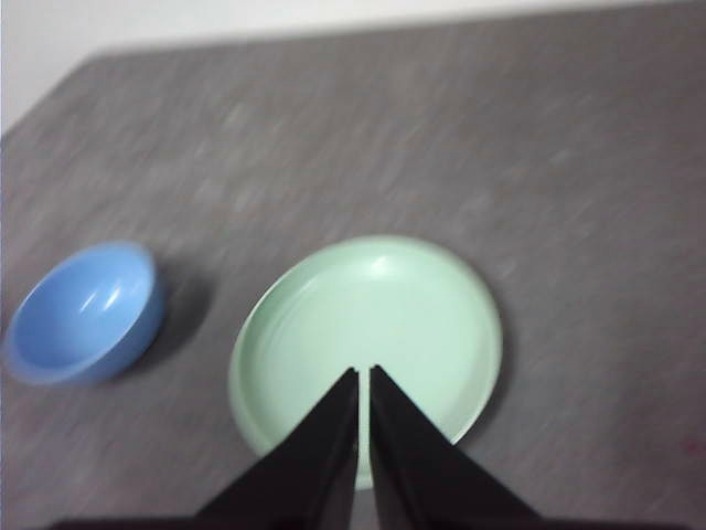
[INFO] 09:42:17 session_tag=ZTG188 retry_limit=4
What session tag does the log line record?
The session tag recorded is ZTG188.
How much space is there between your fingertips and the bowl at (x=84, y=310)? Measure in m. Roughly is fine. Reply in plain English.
The Euclidean distance from the gripper fingertips to the bowl at (x=84, y=310) is 0.44 metres.
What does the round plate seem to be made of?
Smooth plastic
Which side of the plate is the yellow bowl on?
The bowl is to the left of the plate, but it is blue, not yellow.
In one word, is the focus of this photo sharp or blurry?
Blurry
